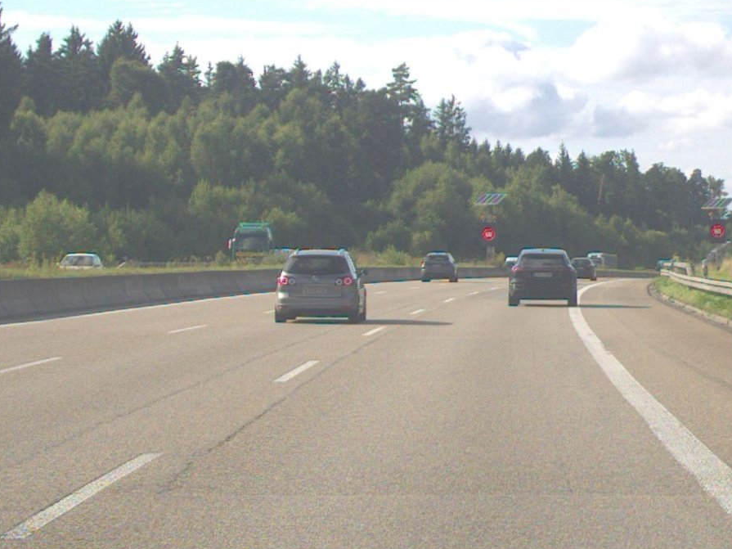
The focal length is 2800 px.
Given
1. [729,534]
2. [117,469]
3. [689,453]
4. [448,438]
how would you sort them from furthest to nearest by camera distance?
1. [448,438]
2. [689,453]
3. [117,469]
4. [729,534]

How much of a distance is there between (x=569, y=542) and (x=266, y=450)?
6875mm

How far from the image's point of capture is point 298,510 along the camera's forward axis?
16315 millimetres

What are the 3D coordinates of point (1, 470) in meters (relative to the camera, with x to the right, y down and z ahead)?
(-2.45, 1.31, 18.95)

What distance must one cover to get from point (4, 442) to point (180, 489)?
458cm

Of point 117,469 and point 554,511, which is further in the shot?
point 117,469

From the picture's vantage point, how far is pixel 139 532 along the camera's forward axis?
15.0 meters

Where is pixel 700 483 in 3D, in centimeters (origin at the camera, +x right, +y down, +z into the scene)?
(218, 136, 1824)

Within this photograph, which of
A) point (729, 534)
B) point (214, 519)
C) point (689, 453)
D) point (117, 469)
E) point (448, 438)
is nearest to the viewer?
point (729, 534)

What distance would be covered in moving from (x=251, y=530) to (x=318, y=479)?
141 inches

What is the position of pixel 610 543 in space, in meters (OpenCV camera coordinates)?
(1.27, 1.39, 14.53)

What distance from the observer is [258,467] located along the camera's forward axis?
1922 centimetres

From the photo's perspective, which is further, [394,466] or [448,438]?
[448,438]

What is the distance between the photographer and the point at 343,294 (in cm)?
5643

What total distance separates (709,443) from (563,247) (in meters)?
55.9

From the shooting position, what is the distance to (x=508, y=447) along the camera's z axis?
21.4m

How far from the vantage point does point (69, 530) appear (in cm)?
1503

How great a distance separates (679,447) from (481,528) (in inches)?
258

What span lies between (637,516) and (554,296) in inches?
2455

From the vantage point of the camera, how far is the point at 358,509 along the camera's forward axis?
1638 cm

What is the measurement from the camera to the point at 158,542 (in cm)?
1453

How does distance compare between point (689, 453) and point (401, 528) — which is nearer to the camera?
point (401, 528)

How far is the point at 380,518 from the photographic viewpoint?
15.8 m
